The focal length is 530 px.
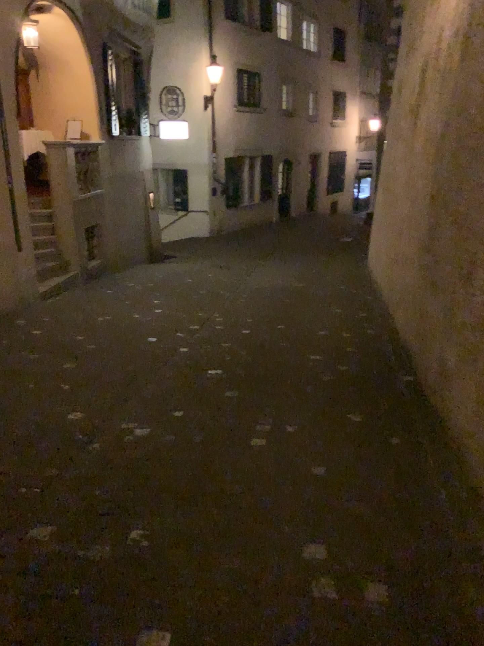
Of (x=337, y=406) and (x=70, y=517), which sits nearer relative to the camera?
(x=70, y=517)

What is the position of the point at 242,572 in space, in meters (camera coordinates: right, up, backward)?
(0.00, -0.96, -1.98)

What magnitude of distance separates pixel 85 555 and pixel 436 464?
1.79 m

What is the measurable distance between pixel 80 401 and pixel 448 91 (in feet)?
11.0

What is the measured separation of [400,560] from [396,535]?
167mm

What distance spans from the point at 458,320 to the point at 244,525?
1573 millimetres

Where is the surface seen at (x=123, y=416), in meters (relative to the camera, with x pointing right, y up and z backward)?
(-0.78, -0.66, -3.53)

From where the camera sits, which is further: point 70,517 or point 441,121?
point 441,121

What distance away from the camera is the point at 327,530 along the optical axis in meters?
2.25

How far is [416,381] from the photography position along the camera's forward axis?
13.3ft

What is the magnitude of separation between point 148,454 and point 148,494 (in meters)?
0.44

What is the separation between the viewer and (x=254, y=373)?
4406 millimetres

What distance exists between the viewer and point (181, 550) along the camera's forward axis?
2.12 m

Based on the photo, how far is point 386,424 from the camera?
336 centimetres

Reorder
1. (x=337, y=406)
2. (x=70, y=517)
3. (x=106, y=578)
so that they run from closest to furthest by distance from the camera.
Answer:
(x=106, y=578)
(x=70, y=517)
(x=337, y=406)

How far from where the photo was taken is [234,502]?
8.10 feet

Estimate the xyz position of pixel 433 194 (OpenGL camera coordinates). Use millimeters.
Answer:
(1399, 882, -3865)

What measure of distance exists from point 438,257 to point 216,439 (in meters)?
1.84

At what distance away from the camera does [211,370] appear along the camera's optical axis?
448cm

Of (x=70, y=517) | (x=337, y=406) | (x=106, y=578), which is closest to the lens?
(x=106, y=578)

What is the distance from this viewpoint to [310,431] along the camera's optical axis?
3258 millimetres

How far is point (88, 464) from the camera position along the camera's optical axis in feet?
9.43
